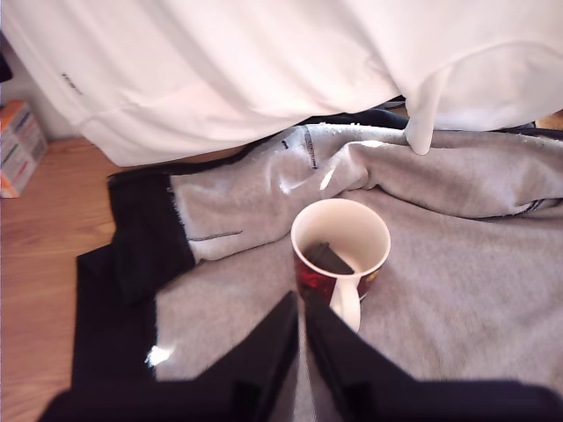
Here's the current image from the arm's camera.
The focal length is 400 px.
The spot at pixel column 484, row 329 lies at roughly 36.0 cm from the camera.
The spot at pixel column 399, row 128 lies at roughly 49.4 cm from the camera.
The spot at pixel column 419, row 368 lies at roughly 33.6 cm from the camera.
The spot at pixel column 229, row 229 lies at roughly 42.3 cm from the camera.
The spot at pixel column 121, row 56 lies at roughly 36.0 cm from the camera.
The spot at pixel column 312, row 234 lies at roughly 38.0 cm from the camera.
